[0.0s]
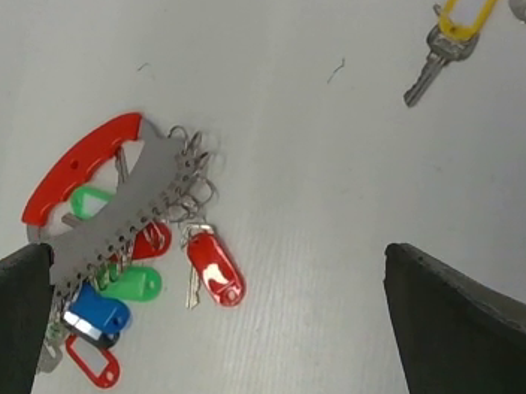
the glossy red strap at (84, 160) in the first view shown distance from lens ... 397 mm
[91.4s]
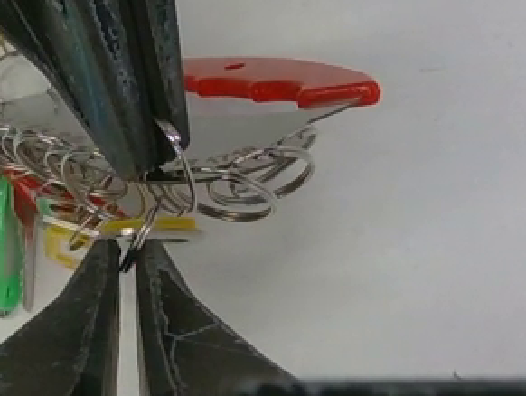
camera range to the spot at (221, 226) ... 265 mm
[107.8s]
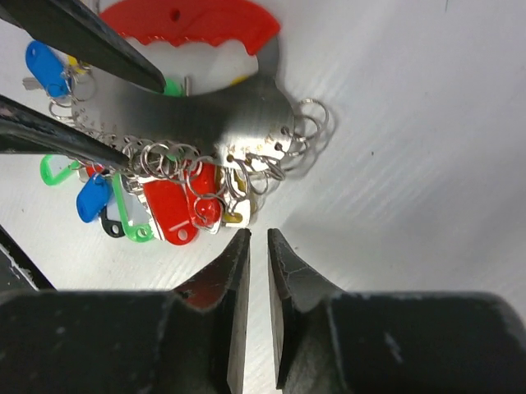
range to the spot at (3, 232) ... 273 mm
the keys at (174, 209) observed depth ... 191 mm
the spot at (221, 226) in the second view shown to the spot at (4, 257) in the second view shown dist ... 80 mm
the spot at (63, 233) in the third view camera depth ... 243 mm
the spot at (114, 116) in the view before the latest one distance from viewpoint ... 123 mm
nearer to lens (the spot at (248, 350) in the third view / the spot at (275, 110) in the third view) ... the spot at (275, 110) in the third view
